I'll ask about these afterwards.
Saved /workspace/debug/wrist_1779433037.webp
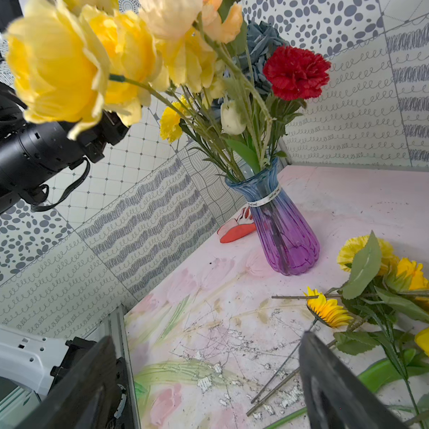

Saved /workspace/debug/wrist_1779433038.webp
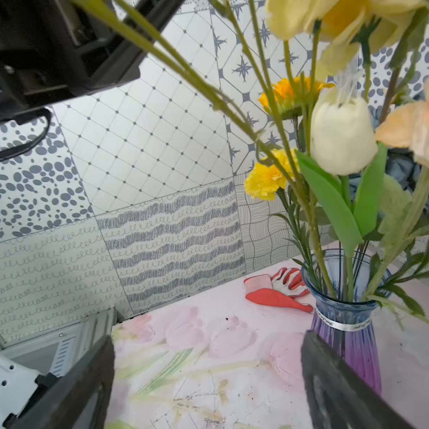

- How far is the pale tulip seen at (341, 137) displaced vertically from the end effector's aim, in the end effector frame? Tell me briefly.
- Estimate: 5.9 cm up.
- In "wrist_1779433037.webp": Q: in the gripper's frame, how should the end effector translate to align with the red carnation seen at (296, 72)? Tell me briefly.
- Roughly 9.8 cm right and 9.6 cm up.
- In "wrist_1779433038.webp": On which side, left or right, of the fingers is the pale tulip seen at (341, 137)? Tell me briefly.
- Right, judging by the image.
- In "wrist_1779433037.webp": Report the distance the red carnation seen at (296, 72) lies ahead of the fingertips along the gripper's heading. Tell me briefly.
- 23.3 cm more.
